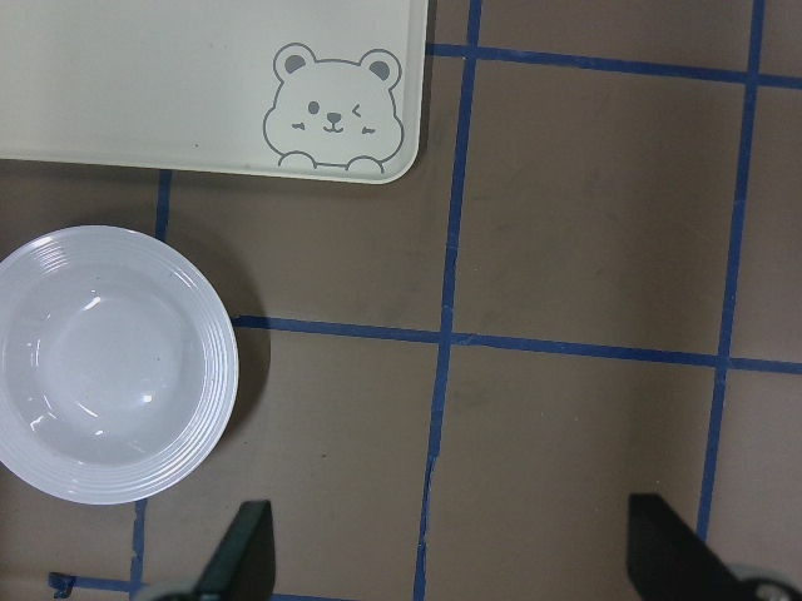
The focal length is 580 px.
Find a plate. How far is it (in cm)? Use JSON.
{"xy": [120, 366], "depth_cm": 48.8}
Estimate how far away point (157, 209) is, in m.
0.49
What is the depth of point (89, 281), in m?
0.47
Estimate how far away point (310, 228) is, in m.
0.49
